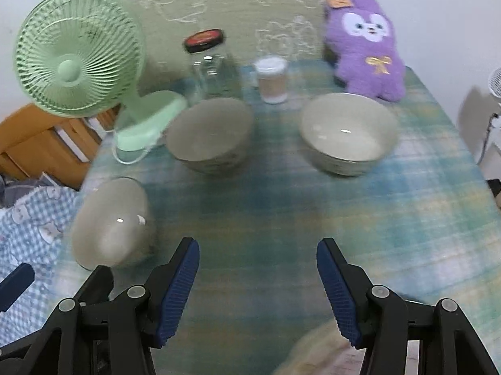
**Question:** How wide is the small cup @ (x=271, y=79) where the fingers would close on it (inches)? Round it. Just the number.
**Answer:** 2

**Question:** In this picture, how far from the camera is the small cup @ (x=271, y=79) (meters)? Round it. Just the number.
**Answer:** 0.39

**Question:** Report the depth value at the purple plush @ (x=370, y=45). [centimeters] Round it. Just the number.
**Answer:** 34

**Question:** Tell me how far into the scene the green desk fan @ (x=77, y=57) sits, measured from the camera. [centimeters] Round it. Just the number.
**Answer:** 23

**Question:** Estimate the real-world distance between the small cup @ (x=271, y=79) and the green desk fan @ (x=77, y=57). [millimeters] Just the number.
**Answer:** 299

